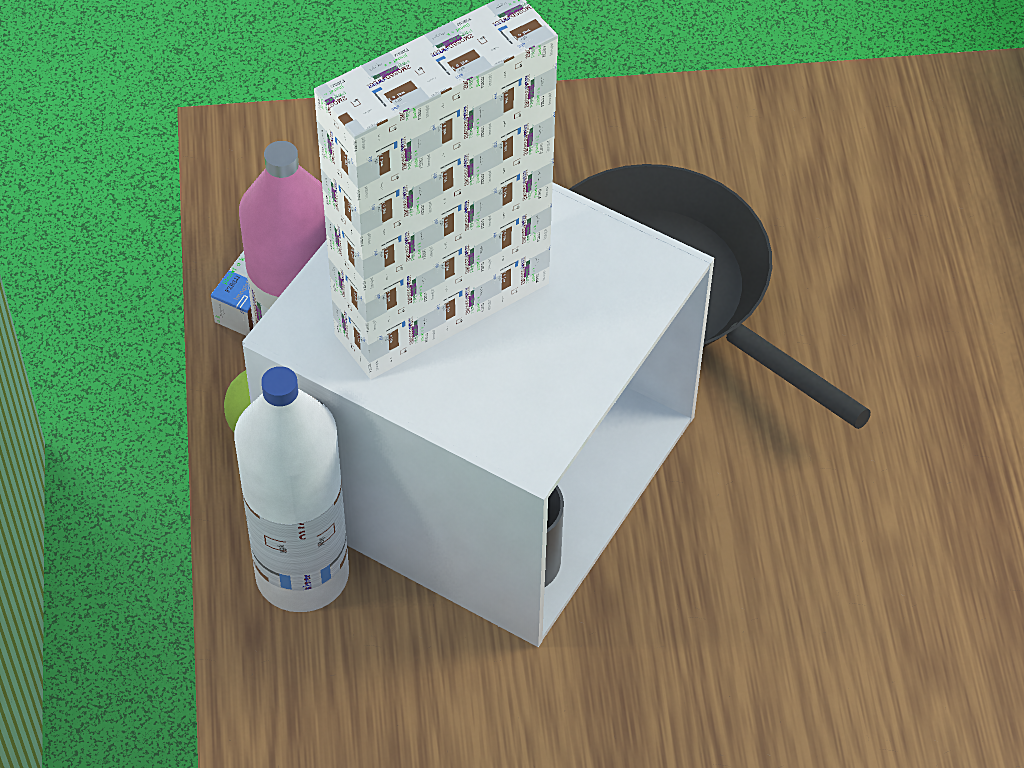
| which farther the box at pixel column 438, row 181 vs the spot at pixel column 748, row 395 | the spot at pixel column 748, row 395 |
| the spot at pixel column 326, row 388-to-spot at pixel column 563, row 143 depth gap | 0.5 m |
| the bottle at pixel column 292, row 495 → the box at pixel column 438, row 181 length | 0.3 m |
| the spot at pixel column 851, row 37 to the spot at pixel column 748, row 395 straight line | 1.3 m |
| less depth (the spot at pixel column 851, row 37 vs the bottle at pixel column 292, row 495) | the bottle at pixel column 292, row 495 |
| farther target (the spot at pixel column 858, row 641, the spot at pixel column 180, row 308) | the spot at pixel column 180, row 308 |
| est. distance the spot at pixel column 326, row 388 to the spot at pixel column 563, row 143 | 0.6 m |
